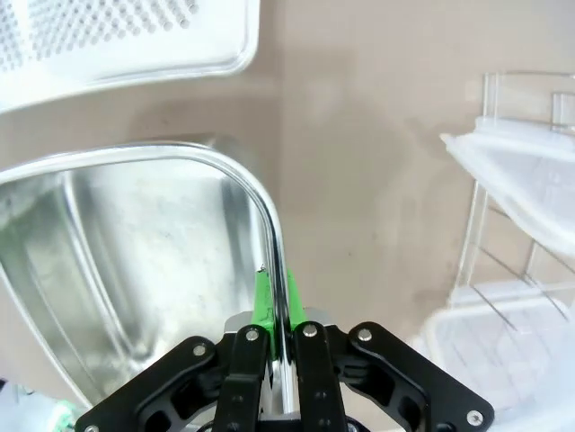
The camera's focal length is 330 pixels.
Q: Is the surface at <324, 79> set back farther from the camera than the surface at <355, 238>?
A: no
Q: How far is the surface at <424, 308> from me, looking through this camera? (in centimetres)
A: 28.7 cm
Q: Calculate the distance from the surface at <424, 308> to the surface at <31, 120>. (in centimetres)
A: 43.1 cm
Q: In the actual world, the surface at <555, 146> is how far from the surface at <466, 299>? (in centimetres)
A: 18.0 cm
